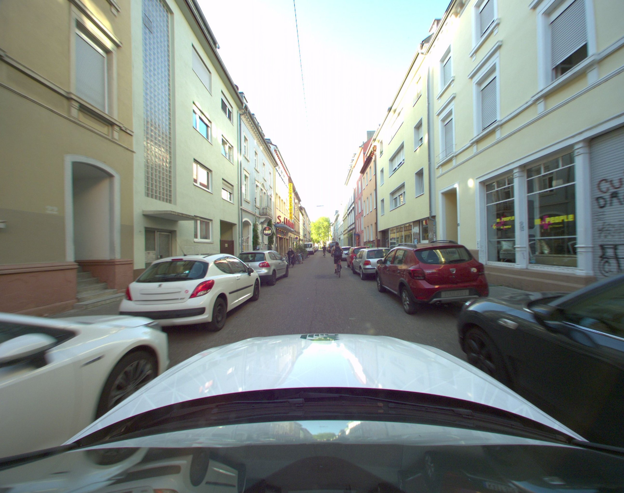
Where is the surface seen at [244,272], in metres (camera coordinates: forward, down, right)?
(6.23, 0.71, -1.92)

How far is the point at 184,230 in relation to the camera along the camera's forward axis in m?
10.4

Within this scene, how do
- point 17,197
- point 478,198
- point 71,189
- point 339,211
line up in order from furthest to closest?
point 339,211 → point 478,198 → point 71,189 → point 17,197

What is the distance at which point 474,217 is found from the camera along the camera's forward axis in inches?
350

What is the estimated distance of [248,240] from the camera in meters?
20.5

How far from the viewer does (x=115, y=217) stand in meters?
6.96

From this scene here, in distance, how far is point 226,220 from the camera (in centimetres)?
1509

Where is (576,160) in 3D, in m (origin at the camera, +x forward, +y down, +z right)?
(5.34, -1.90, 5.96)

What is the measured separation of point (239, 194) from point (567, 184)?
658 inches

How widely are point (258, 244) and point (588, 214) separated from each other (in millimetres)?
19338

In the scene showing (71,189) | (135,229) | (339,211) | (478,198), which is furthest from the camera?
(339,211)

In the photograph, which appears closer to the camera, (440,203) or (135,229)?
(135,229)

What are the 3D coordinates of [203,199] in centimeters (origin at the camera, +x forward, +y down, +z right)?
(1221, -237, -590)

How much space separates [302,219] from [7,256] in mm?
72365

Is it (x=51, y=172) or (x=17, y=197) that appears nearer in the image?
(x=17, y=197)

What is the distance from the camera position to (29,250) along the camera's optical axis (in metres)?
4.89

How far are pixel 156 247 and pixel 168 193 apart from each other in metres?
2.33

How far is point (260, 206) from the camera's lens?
80.1 ft

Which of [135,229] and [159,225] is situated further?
[159,225]

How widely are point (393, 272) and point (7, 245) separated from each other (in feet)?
27.1

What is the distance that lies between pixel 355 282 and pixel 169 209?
323 inches

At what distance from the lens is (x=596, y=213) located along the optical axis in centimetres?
509

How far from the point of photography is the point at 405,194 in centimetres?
1593
